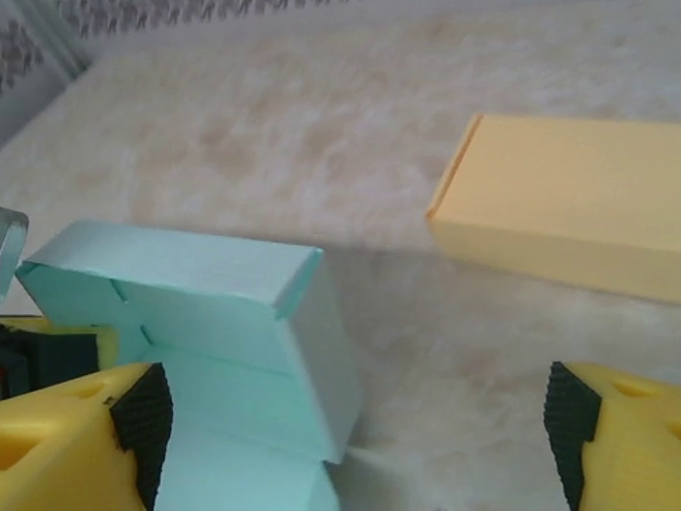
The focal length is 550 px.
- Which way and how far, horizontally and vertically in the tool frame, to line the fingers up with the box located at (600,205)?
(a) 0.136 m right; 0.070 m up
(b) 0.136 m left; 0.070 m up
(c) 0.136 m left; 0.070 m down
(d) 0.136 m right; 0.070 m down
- d
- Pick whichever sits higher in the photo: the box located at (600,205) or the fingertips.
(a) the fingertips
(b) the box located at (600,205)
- b
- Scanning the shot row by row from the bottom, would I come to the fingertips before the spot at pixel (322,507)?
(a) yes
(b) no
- b
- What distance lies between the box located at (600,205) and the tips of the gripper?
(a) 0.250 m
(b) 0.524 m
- a
